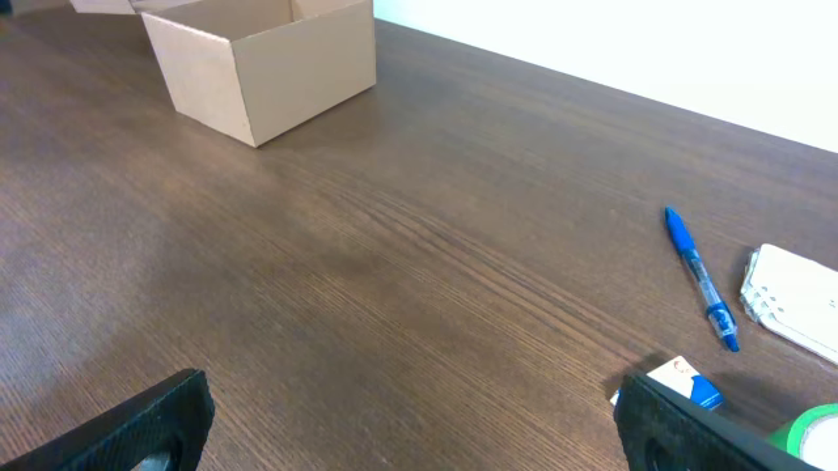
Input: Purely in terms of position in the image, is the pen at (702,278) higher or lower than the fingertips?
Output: higher
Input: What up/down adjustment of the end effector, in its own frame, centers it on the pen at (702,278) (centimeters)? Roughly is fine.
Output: 9 cm down
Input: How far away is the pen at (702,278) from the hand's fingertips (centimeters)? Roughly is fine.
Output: 30 cm
